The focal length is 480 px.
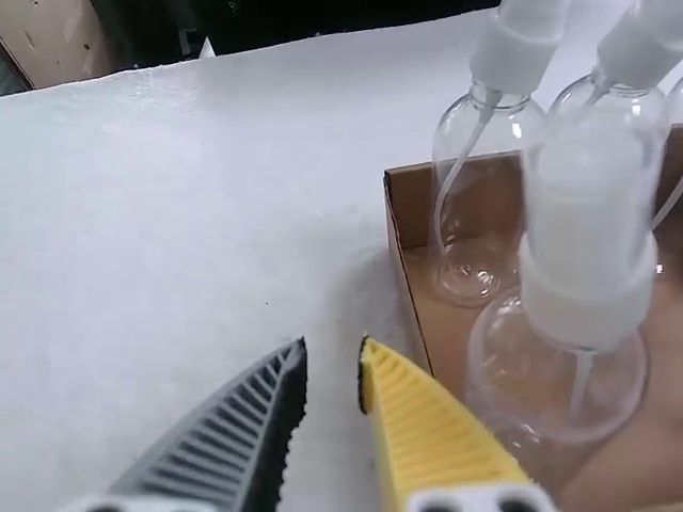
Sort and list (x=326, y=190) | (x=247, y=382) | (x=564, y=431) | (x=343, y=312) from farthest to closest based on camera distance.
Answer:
(x=326, y=190)
(x=343, y=312)
(x=564, y=431)
(x=247, y=382)

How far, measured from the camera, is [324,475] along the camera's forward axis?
18.5cm

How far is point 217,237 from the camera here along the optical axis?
0.274 metres

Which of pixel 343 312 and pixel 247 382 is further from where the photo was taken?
pixel 343 312

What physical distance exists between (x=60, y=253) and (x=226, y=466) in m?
0.242

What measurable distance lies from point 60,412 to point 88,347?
3.2 centimetres

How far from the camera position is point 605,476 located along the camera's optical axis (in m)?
0.172

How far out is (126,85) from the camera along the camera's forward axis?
0.396m

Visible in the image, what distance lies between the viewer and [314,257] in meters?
0.256

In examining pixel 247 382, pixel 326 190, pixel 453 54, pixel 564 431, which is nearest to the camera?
pixel 247 382

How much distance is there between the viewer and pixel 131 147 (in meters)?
0.339

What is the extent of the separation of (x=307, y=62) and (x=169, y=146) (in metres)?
0.135

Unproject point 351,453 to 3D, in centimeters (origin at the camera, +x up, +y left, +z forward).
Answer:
(-7.8, -0.4, 18.9)

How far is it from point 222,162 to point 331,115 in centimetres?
8.4

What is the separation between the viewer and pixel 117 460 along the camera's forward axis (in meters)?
0.196

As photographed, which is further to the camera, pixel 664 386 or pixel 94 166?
pixel 94 166

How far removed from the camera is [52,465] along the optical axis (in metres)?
0.197

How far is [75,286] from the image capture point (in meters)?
0.259

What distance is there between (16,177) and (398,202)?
26.8 cm

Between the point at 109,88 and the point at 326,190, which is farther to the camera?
the point at 109,88

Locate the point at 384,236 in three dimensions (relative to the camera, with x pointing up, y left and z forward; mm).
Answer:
(10, -23, 262)

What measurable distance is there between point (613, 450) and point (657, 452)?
0.052ft

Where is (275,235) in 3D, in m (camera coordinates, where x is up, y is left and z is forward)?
(0.011, 0.037, 0.270)
